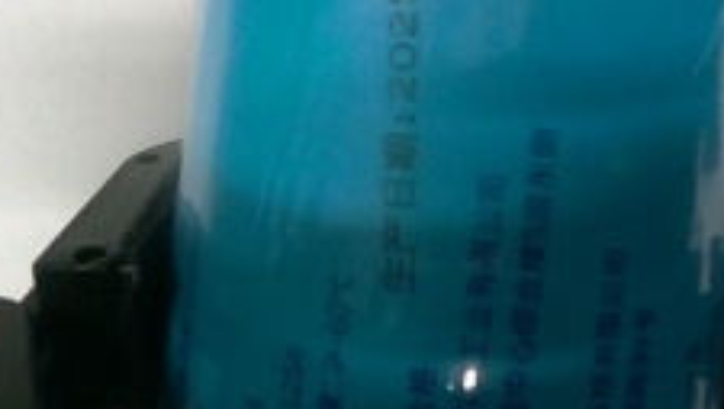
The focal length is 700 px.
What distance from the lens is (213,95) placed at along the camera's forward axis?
0.062 metres

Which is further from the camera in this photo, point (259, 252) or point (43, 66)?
point (43, 66)

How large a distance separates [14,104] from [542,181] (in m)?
0.113

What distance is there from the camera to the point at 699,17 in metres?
0.053

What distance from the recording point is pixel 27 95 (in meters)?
0.130

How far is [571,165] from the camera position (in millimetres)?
53

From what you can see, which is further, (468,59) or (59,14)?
(59,14)

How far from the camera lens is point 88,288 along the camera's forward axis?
0.069 metres

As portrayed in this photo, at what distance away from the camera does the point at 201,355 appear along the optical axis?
6.6 cm

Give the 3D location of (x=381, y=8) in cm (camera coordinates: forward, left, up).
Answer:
(5.3, -0.1, 1.5)

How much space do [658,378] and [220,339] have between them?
0.124 feet

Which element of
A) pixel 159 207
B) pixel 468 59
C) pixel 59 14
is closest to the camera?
pixel 468 59

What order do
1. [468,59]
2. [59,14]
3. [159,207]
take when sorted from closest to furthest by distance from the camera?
[468,59] < [159,207] < [59,14]

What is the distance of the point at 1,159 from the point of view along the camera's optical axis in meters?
0.132

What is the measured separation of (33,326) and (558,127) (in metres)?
0.052

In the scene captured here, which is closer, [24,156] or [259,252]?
[259,252]

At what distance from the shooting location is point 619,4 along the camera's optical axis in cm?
5.1

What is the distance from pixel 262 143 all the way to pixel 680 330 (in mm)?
39

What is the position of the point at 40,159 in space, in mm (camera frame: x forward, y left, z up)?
(131, 61, 9)

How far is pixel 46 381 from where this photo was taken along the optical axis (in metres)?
0.066

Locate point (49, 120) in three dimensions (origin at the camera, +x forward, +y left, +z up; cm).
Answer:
(13.0, 5.9, 1.6)

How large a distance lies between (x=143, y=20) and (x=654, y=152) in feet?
0.323

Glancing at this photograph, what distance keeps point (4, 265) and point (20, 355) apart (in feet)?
0.268
